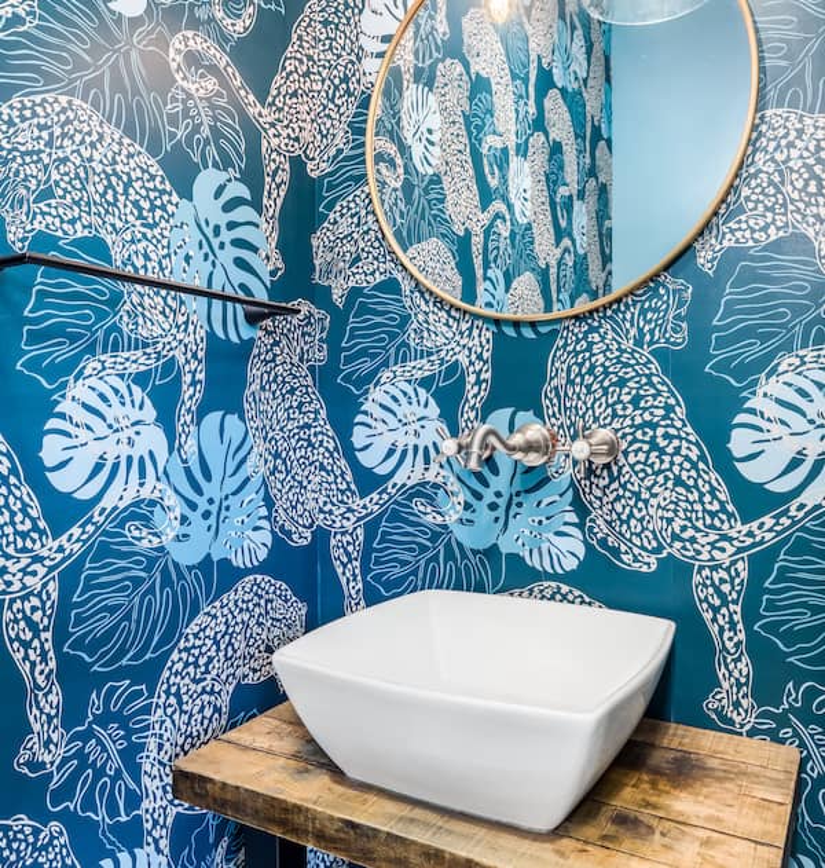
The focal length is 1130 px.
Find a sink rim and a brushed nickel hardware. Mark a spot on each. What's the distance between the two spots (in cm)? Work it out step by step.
Sink rim: pixel (473, 699), depth ~ 106.7 cm
Brushed nickel hardware: pixel (531, 446), depth ~ 135.0 cm
Gap across the image ~ 25.0 cm
Depth gap = 135.0 - 106.7 = 28.3 cm
Distance = sqrt(gap across the image**2 + depth gap**2) = sqrt(25.0**2 + 28.3**2) = 37.8 cm
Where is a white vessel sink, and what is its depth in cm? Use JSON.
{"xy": [477, 699], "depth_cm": 106.6}
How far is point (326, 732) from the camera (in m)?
1.172
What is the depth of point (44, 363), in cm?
119.8
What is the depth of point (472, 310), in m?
1.444
